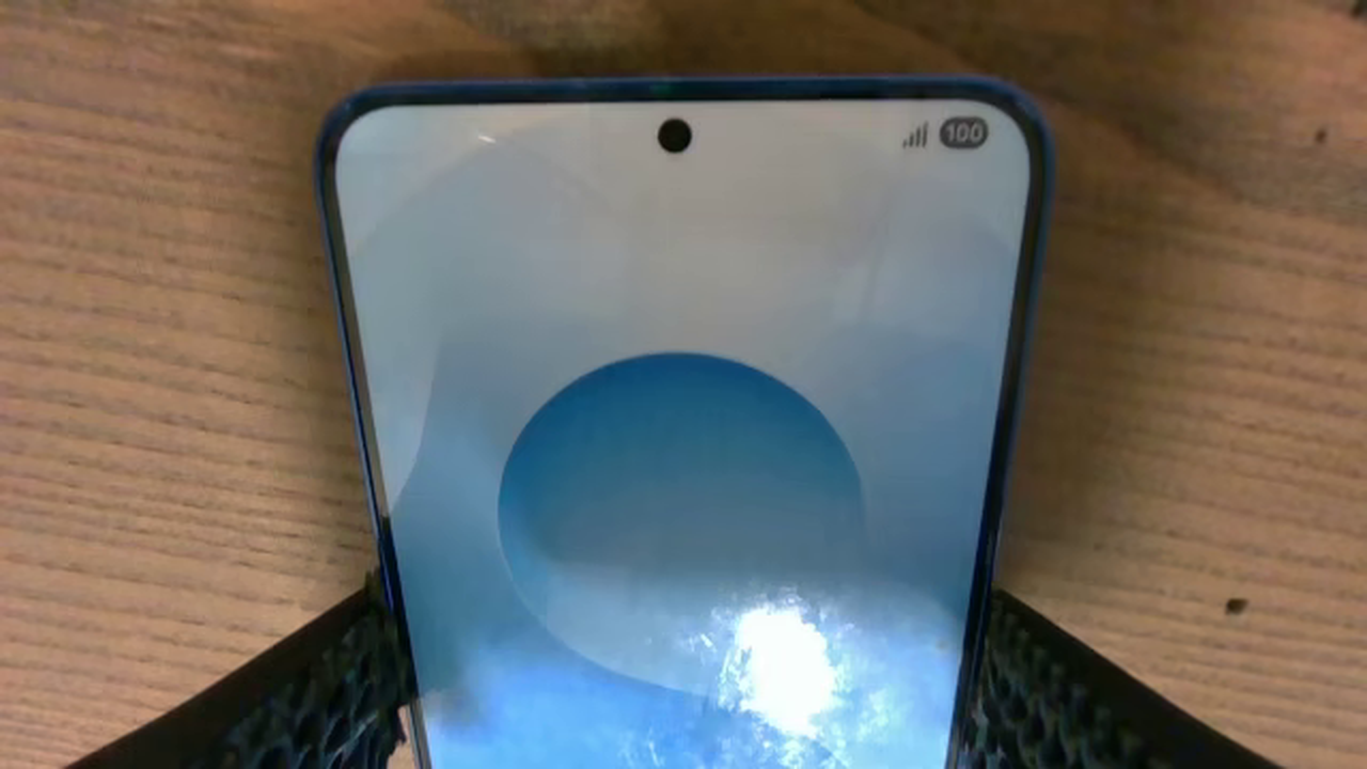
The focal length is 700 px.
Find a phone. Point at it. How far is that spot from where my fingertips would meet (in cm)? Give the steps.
Where the fingertips would meet: at (682, 630), depth ~ 9.5 cm
Phone: at (686, 276), depth ~ 7.5 cm
Forward = object depth - fingertip depth = 7.5 - 9.5 = -2.0 cm
Right of the fingertips ~ 0.1 cm
Down from the fingertips ~ -4.5 cm
Total distance = sqrt(forward**2 + right**2 + down**2) = sqrt((-2.0)**2 + 0.1**2 + (-4.5)**2) = 4.9 cm
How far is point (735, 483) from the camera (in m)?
0.082
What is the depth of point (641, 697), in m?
0.092
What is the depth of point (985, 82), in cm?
7.4
